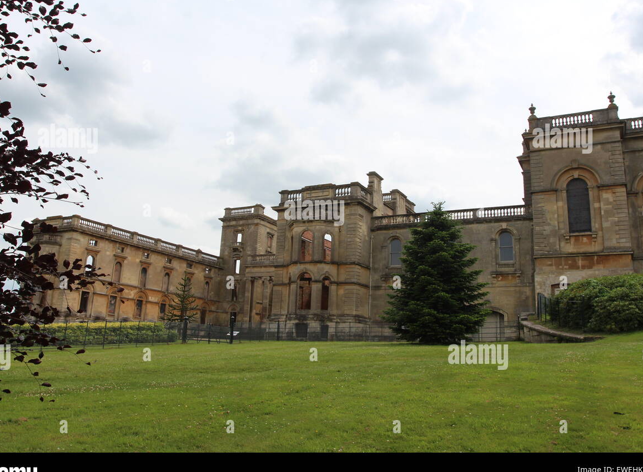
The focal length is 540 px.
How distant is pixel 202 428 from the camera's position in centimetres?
980

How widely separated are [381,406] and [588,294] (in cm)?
1655

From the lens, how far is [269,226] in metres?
62.6

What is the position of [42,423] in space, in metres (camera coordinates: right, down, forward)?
(-5.27, 3.54, 10.21)

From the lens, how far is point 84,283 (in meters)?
5.13

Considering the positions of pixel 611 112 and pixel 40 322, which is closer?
pixel 40 322

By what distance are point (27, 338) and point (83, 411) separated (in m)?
7.21

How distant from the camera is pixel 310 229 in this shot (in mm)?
42400

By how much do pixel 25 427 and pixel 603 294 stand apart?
2199cm

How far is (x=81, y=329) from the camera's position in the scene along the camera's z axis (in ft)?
101

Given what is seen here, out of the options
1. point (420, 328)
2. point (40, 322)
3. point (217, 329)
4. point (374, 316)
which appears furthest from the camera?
point (374, 316)

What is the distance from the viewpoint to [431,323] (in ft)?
82.4

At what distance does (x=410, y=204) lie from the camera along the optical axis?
171 feet

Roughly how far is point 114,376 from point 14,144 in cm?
1202

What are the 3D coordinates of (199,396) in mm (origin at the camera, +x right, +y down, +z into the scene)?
(-2825, 3700, 12512)

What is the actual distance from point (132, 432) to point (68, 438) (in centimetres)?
103

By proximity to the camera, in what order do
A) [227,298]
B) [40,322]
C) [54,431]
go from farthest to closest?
[227,298] > [54,431] > [40,322]

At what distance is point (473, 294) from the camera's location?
26660mm

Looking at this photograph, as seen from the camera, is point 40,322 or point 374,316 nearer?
point 40,322

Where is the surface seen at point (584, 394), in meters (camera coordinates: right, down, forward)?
(5.36, 3.23, 11.18)

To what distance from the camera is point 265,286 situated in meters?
57.2

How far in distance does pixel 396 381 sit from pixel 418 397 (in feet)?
6.23

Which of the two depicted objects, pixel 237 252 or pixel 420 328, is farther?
pixel 237 252
